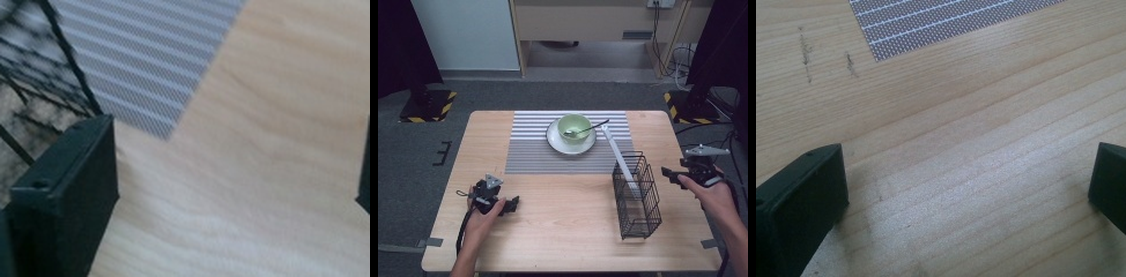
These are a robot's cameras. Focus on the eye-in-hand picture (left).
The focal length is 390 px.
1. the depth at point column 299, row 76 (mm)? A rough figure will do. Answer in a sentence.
Looking through the camera, point column 299, row 76 is about 253 millimeters away.
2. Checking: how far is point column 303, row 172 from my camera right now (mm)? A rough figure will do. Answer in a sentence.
In camera coordinates, point column 303, row 172 has a depth of 222 millimeters.
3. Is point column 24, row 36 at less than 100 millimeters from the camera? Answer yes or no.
no
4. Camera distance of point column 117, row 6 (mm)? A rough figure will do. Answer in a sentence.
Point column 117, row 6 lies at roughly 292 millimeters from the camera.
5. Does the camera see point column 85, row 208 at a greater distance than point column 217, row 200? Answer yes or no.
no
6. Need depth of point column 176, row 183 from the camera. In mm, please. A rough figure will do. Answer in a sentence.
From the look of it, point column 176, row 183 is 224 millimeters from the camera.
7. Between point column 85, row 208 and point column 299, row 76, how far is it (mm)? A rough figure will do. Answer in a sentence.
The Euclidean distance from point column 299, row 76 to point column 85, row 208 measures 205 millimeters.
